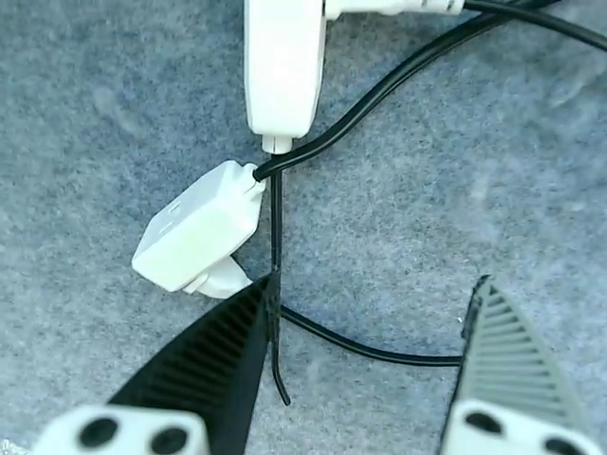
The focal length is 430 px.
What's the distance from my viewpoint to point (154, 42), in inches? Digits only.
6.4
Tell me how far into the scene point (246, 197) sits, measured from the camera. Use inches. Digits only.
5.8
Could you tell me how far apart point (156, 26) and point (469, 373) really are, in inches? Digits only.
6.1
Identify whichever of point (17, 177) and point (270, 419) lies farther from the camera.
point (270, 419)
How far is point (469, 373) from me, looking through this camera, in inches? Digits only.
3.5
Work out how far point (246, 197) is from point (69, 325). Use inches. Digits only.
5.3
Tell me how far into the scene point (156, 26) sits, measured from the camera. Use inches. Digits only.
6.3
